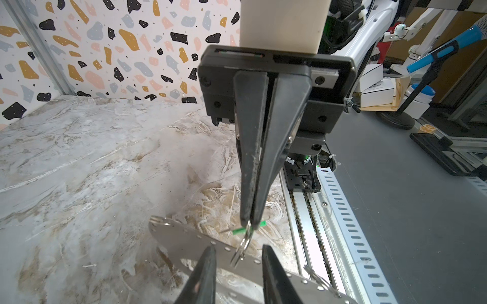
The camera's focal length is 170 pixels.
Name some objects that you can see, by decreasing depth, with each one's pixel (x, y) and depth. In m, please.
- white cardboard box: [372, 74]; 0.599 m
- white cardboard box: [382, 92]; 0.598 m
- white cardboard box: [415, 109]; 0.595 m
- black microphone stand: [398, 119]; 0.587 m
- grey perforated metal strip: [379, 291]; 0.246 m

